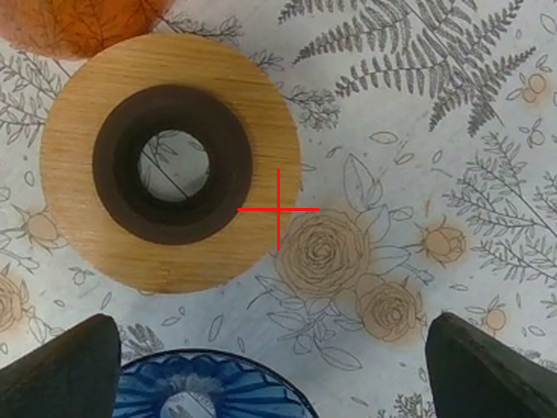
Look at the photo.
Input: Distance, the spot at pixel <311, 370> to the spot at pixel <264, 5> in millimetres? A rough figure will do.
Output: 160 mm
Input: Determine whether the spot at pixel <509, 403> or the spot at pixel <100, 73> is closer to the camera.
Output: the spot at pixel <509, 403>
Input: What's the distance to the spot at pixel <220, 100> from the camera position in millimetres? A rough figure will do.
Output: 256 mm
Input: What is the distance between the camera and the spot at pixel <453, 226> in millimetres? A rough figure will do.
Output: 299 mm
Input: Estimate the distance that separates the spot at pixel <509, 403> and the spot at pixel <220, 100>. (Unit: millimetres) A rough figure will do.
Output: 184 mm
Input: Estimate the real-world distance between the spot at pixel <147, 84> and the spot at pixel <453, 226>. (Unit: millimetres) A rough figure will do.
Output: 149 mm
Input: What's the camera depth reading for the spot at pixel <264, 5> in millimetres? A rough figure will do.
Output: 281 mm
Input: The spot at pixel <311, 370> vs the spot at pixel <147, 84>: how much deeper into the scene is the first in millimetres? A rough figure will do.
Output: 41 mm
